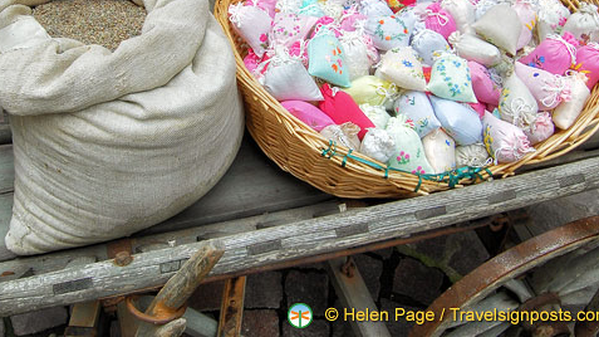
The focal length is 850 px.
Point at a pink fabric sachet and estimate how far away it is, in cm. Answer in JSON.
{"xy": [344, 110], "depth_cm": 150.1}
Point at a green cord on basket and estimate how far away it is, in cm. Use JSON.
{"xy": [437, 177], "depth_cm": 140.3}
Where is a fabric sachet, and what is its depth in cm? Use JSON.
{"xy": [553, 54], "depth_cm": 161.2}
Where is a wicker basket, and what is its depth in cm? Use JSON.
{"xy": [366, 171], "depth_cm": 138.3}
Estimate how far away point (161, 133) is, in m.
1.291
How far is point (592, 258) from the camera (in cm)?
153.0
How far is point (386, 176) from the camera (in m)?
1.381
